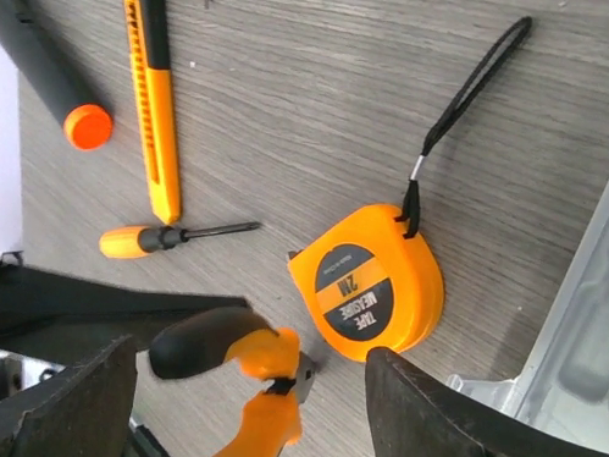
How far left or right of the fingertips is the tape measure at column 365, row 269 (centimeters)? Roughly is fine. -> 4 cm right
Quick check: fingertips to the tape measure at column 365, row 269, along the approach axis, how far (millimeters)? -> 58 mm
